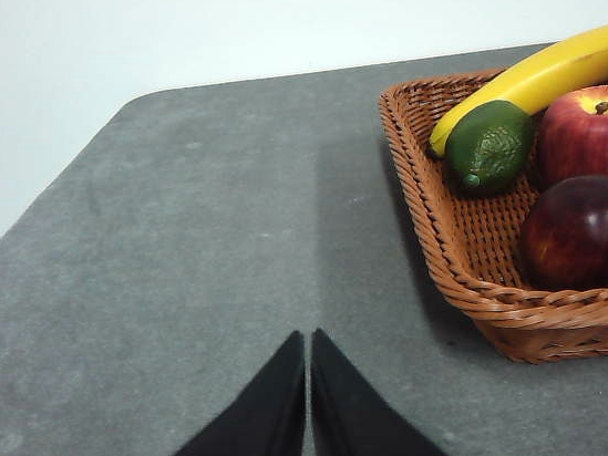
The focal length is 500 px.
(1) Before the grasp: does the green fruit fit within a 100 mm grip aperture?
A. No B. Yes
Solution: B.
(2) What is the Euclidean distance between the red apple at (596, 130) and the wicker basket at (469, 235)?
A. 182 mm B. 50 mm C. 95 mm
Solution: C.
